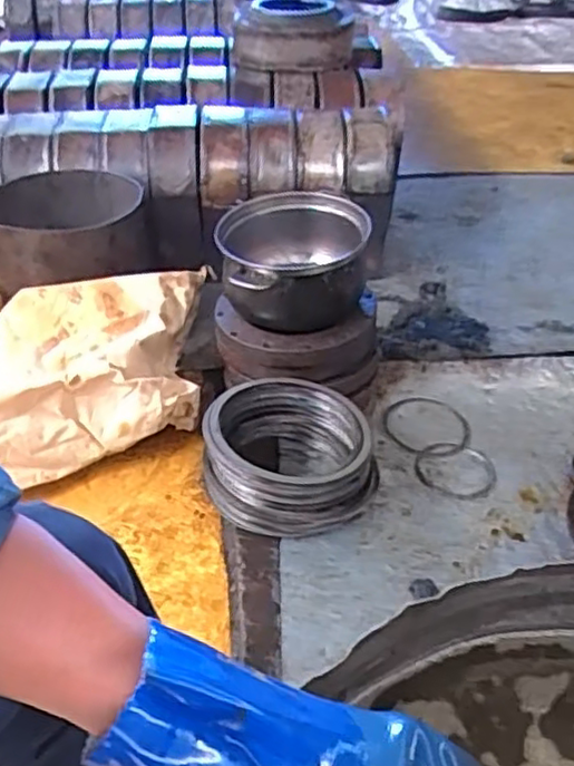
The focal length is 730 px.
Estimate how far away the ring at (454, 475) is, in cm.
111.0
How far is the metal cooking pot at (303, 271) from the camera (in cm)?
107.0
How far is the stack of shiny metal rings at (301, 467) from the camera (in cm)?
101.2
